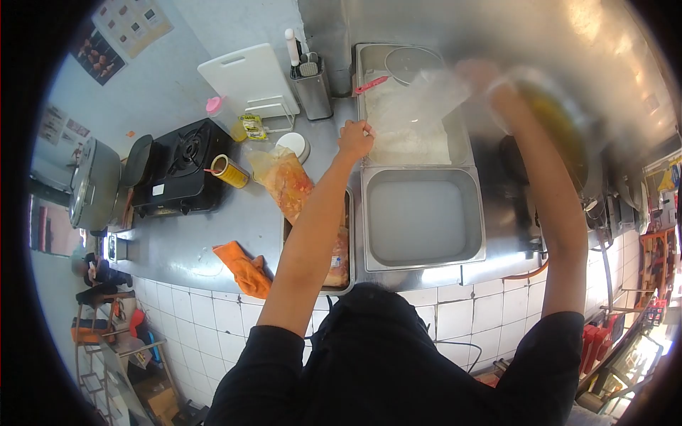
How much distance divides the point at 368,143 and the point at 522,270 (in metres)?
0.740

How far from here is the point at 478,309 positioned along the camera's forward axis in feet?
4.480

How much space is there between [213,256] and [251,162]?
1.310 feet

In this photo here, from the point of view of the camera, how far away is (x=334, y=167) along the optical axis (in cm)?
40.4

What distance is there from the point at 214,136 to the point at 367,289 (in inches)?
29.33

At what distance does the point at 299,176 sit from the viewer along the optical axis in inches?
21.96

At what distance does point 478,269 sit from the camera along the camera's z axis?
2.062 ft

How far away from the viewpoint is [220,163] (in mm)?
565

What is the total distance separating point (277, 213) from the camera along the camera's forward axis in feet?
2.197

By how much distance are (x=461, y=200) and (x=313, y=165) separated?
499 mm

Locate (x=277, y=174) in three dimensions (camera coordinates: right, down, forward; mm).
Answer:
(-231, -98, 540)

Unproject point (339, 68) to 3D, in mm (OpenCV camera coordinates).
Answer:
(-86, -474, 606)

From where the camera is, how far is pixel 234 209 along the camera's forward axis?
67.2 centimetres

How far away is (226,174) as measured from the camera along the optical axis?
562mm

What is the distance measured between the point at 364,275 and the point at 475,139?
842mm

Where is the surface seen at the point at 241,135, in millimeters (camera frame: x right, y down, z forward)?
(-469, -288, 693)

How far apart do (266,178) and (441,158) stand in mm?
561

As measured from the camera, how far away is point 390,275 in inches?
41.38
